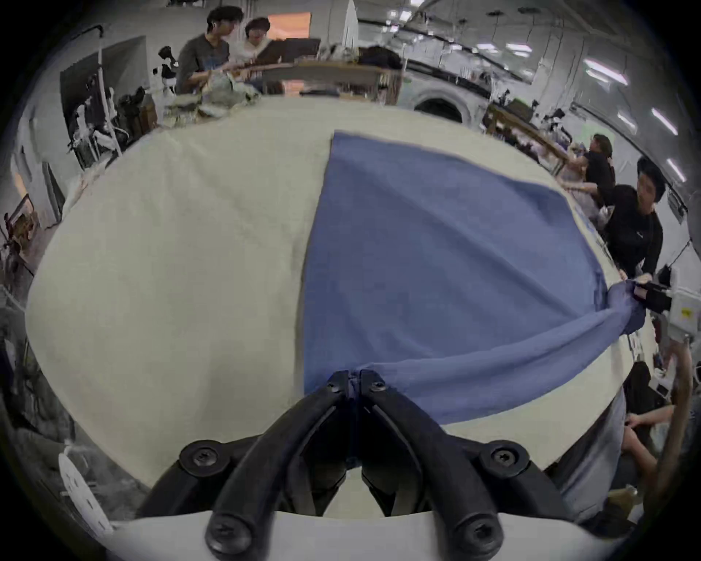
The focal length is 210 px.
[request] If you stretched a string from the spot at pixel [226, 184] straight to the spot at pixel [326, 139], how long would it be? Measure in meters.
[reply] 0.198 meters.
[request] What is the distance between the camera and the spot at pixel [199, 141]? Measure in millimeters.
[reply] 294 millimeters.
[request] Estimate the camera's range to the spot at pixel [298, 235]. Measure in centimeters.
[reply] 18.2 centimeters.
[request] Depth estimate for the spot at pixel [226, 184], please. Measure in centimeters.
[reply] 21.5 centimeters.
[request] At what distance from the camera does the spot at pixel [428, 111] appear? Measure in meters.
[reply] 0.960 meters.
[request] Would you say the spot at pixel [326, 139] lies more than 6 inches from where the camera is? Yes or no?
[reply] Yes.
